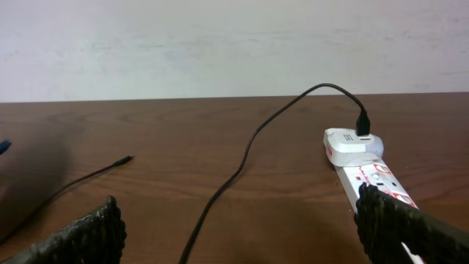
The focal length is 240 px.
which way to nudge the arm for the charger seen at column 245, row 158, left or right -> right
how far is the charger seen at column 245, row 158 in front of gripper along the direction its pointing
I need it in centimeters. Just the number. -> 26.6
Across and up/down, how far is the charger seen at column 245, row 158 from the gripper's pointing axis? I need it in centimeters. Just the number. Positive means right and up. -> (2.0, -13.3)
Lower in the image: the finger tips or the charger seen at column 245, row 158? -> the finger tips
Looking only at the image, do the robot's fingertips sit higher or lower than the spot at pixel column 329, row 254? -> higher
